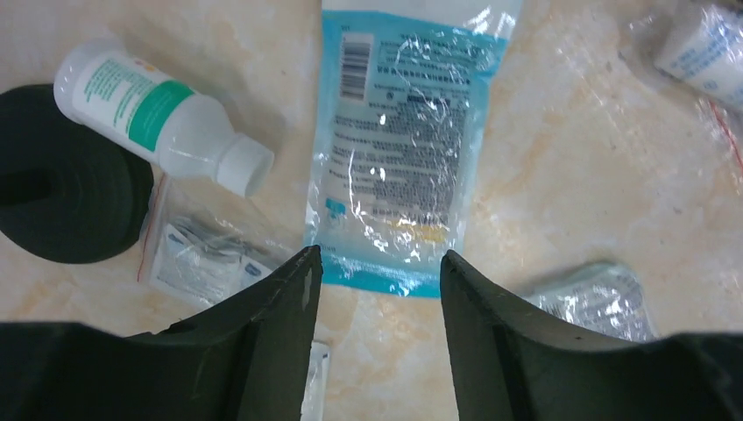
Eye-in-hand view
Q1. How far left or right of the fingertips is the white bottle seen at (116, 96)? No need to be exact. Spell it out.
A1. Five inches to the left

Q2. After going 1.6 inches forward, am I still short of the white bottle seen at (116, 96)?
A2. Yes

